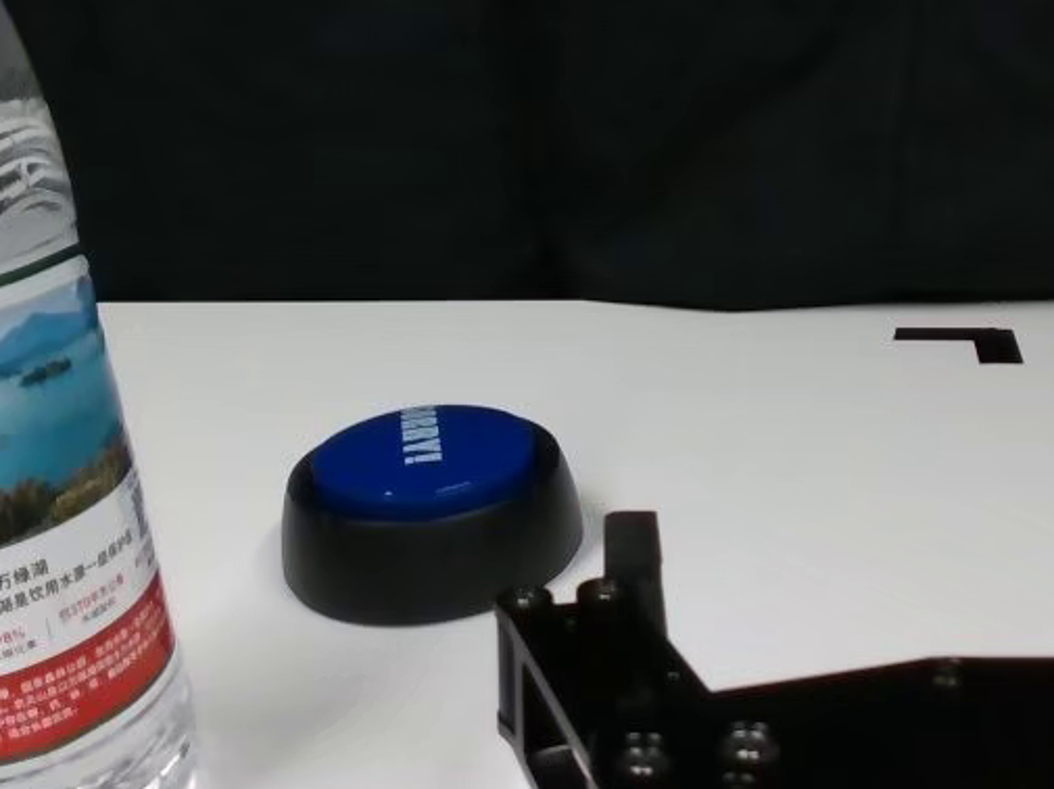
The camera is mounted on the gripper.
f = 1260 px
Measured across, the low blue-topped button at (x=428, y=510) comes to 8.3 cm.
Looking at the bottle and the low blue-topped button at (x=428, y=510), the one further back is the low blue-topped button.
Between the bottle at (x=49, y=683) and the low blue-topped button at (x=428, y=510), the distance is 11.5 cm.
